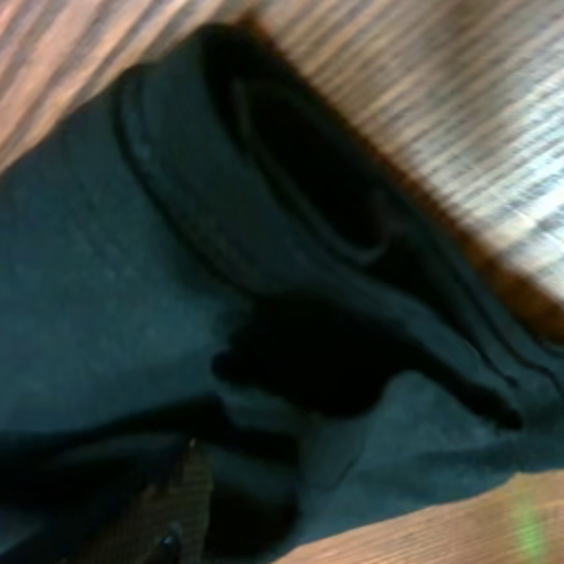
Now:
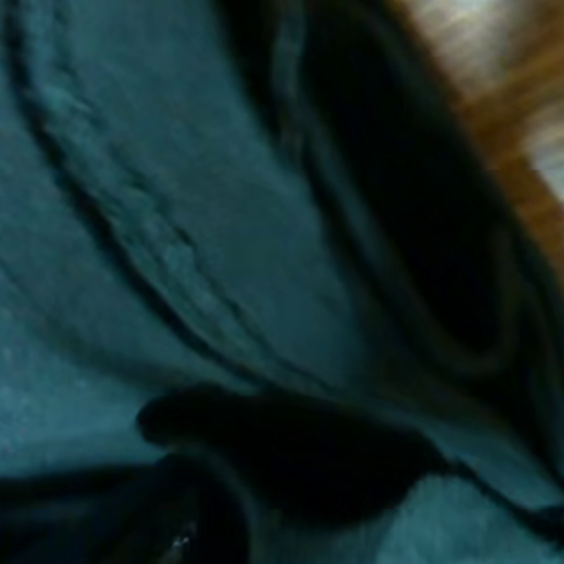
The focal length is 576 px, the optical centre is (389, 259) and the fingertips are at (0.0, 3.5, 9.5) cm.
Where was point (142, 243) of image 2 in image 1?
[186, 218]
